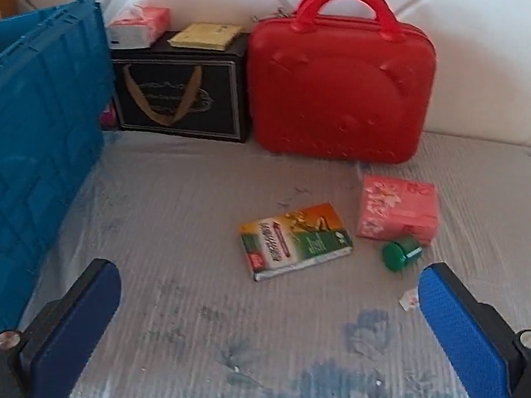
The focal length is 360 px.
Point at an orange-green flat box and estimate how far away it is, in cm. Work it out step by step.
Location: (296, 241)
Opposite edges: (245, 253), (342, 226)
Apparent size = √((342 − 245)² + (253 − 226)²) = 101 px
Actual size ≈ 14.3 cm
Depth = focal length × actual size ÷ apparent size = 360 × 14.3 ÷ 101 = 51.0 cm
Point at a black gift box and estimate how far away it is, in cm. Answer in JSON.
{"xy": [182, 95], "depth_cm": 62.7}
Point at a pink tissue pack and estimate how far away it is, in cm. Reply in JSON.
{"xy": [397, 209], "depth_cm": 47.9}
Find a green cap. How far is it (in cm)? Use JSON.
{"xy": [402, 254], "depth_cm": 44.2}
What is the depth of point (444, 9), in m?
0.552
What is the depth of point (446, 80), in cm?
63.8
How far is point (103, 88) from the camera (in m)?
0.564
